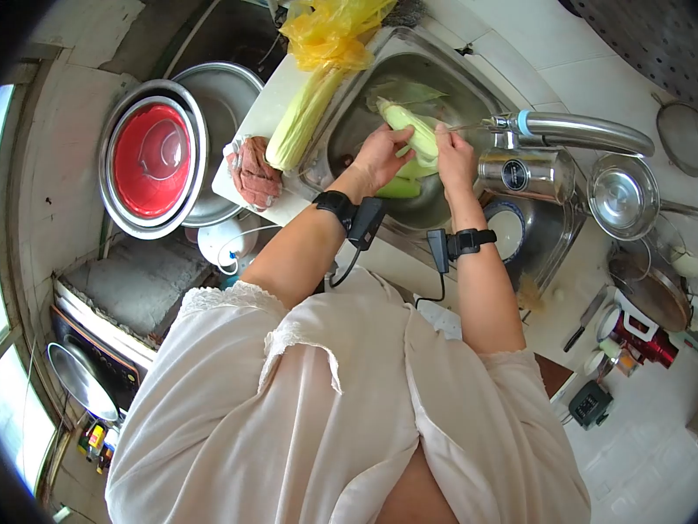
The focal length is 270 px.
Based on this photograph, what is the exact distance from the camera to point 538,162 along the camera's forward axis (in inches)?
8.45

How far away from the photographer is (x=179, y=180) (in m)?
0.662

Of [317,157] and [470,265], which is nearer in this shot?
[470,265]

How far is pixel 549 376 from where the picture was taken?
858 mm

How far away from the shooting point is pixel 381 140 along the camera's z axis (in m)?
0.388

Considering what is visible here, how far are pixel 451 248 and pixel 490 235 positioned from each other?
2.58 inches

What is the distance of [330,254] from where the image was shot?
35.6 cm

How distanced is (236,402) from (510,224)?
74.5 centimetres

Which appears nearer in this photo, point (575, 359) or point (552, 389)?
point (575, 359)

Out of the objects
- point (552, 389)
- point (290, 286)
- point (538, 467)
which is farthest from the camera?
point (552, 389)

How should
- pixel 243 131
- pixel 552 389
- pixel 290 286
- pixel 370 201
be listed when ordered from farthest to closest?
pixel 552 389 → pixel 243 131 → pixel 370 201 → pixel 290 286

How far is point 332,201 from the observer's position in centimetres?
35.2

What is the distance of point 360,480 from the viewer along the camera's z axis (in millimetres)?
115

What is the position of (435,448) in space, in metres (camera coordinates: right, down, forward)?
(0.056, 0.128, 0.144)

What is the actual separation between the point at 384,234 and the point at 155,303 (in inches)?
31.22

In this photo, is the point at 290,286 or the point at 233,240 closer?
the point at 290,286

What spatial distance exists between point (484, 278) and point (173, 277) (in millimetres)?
1054

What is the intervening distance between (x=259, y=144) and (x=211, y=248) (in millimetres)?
707

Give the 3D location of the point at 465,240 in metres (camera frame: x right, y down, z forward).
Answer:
(0.170, -0.032, 0.364)

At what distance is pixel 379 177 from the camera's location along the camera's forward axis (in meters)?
0.404

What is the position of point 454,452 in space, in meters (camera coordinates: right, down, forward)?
(0.069, 0.131, 0.139)

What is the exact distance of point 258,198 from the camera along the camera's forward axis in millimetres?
397

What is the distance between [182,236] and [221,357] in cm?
124.6
